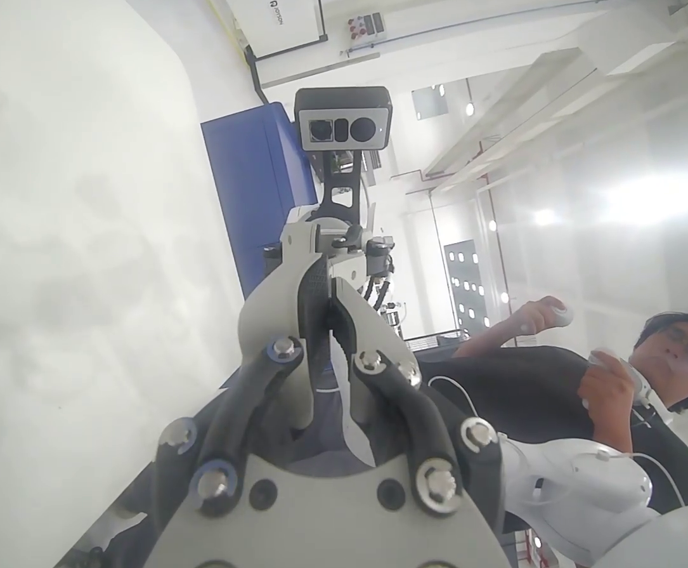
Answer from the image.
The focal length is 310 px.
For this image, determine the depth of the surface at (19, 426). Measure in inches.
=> 7.4in.
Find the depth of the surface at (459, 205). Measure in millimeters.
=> 7142mm.
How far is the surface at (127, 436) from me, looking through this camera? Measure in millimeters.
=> 278mm.
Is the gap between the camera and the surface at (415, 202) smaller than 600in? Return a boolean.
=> True
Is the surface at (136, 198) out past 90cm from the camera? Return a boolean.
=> False
